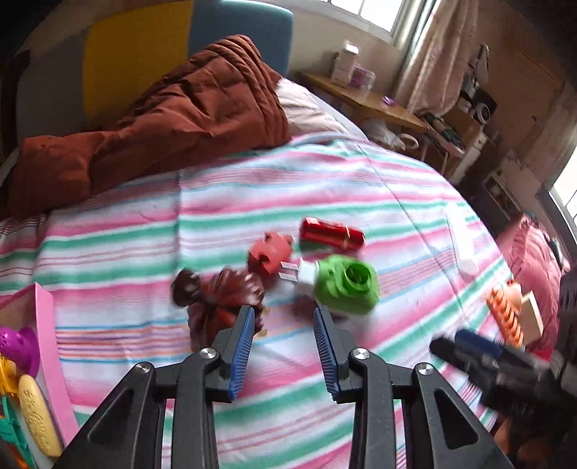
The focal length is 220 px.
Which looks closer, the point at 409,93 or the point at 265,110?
the point at 265,110

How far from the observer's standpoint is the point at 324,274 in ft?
0.600

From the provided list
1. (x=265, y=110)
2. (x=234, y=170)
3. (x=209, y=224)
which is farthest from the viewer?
(x=265, y=110)

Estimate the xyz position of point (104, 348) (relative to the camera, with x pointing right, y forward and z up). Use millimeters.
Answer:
(-148, 126, -80)

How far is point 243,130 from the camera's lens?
0.927ft

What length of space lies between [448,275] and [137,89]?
93.5 cm

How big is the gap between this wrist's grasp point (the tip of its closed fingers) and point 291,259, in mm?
98

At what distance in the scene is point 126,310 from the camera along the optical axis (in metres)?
0.152

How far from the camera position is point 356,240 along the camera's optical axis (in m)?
0.232

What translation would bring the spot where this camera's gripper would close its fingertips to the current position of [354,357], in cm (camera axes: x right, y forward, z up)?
(2.7, -5.6, -0.5)

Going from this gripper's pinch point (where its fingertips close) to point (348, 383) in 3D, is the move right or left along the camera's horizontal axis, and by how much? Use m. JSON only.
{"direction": "right", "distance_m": 0.023}

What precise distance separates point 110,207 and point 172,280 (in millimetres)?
137

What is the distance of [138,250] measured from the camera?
18.7cm

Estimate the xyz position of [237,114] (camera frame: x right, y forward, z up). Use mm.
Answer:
(-68, 280, 204)

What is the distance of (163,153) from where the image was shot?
0.755 ft

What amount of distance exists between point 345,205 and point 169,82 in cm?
42.4

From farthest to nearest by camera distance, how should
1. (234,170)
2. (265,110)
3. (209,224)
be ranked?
1. (265,110)
2. (234,170)
3. (209,224)

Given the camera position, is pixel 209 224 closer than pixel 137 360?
No

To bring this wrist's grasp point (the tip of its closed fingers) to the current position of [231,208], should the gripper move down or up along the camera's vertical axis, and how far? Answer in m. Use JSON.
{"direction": "up", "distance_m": 0.084}

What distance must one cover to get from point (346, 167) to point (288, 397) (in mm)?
341

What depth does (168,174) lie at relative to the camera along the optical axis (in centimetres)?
25.1

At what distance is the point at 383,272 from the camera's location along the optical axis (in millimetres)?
240

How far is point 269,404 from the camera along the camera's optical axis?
5.52 inches

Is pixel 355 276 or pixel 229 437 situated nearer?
pixel 229 437

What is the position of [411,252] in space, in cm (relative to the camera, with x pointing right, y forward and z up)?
(17.6, 27.0, -0.1)

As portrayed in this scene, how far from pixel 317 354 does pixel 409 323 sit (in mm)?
114

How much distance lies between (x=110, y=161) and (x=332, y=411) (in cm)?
35.4
